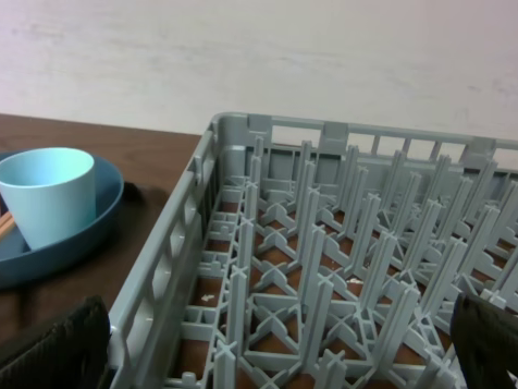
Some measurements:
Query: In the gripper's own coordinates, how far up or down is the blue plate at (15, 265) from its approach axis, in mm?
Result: Down: 89 mm
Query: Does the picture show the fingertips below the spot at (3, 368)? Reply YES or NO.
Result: NO
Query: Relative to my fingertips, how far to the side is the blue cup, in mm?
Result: Left: 215 mm
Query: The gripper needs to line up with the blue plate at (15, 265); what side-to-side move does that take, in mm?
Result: Left: 197 mm
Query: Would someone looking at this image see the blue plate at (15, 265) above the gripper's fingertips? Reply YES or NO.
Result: YES
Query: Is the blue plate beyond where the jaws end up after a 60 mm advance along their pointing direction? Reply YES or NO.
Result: YES
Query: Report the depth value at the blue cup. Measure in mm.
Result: 328 mm
